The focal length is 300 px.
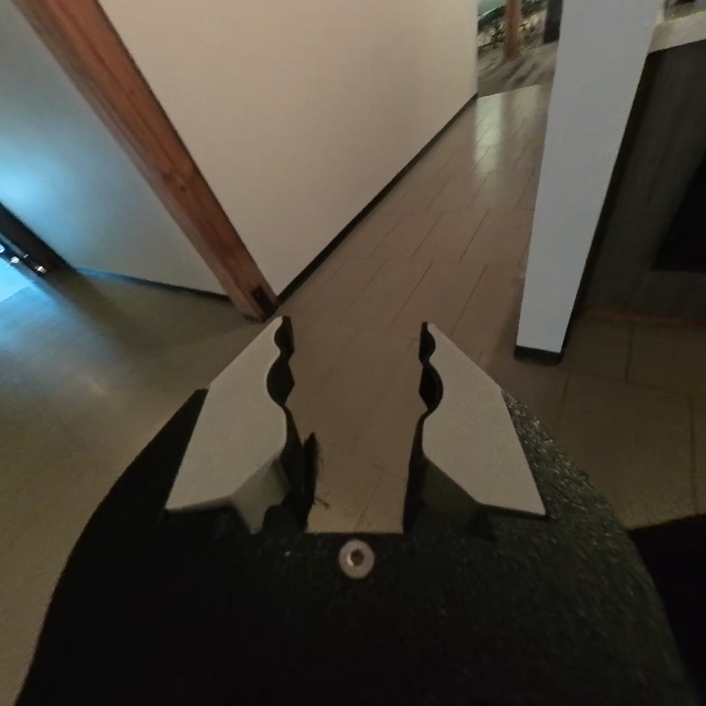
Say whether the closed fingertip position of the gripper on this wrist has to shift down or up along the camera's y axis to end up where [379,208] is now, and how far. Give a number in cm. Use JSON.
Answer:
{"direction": "up", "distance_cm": 122.4}

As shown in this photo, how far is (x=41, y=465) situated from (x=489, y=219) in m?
2.992

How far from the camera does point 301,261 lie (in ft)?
6.680

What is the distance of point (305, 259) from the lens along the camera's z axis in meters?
2.060

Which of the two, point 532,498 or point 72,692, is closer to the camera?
point 72,692

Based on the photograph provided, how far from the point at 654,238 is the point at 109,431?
2.483 m

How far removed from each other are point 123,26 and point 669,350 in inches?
89.60

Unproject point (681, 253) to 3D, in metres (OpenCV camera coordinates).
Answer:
(0.941, -0.286, 0.849)

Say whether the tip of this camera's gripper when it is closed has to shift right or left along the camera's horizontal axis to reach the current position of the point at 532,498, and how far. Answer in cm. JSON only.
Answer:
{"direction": "right", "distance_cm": 3.8}

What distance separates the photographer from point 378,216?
2445mm

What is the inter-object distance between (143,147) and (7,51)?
3.093 feet

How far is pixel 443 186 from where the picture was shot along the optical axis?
2447 mm

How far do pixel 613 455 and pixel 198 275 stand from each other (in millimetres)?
2424

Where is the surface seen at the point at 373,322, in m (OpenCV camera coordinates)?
(0.111, -0.165, 1.589)

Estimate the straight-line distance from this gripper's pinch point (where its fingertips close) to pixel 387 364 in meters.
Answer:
1.229

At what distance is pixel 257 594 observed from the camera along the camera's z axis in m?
0.045

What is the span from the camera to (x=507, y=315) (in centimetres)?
134.7

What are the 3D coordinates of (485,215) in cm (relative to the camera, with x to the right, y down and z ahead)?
(88.2, -91.6, 197.1)

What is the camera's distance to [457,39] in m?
3.112

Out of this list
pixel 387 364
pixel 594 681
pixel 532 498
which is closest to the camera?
pixel 594 681

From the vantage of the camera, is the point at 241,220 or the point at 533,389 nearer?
the point at 533,389

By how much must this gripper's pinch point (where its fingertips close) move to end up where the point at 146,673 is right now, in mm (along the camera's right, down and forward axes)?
(-27, 57, -114)

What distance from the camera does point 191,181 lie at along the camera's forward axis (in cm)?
137.5

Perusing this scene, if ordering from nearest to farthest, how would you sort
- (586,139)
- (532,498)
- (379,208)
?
(532,498) < (586,139) < (379,208)

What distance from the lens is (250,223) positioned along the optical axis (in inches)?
65.44

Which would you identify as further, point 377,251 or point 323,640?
point 377,251

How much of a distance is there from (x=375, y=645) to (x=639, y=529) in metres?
0.939
